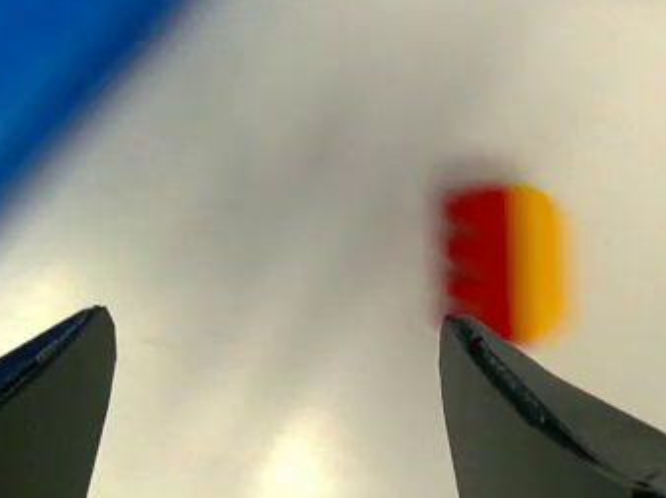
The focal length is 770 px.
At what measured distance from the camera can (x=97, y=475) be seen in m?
0.304

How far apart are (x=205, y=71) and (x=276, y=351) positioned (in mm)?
118

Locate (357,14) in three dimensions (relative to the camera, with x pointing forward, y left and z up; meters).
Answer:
(0.323, -0.010, 0.099)

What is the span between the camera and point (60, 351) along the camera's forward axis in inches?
4.61

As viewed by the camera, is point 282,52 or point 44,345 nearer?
point 44,345

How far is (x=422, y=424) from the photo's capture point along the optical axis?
12.93 inches

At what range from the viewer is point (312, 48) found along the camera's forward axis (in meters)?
0.319

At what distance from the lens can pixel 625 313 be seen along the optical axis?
13.61 inches

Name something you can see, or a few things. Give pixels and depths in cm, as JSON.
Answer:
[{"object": "red-and-yellow lego", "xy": [505, 264], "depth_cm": 30.2}]

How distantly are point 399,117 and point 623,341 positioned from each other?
14.1cm

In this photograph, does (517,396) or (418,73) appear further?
(418,73)

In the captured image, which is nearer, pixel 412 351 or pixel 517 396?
pixel 517 396

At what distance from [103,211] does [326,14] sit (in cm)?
12.2

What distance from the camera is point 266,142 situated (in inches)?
12.43

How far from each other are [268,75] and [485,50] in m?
0.095

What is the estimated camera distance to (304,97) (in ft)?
1.045

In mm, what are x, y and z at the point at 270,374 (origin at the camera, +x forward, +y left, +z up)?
(316, 26, -51)

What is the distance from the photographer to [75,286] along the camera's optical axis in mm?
302
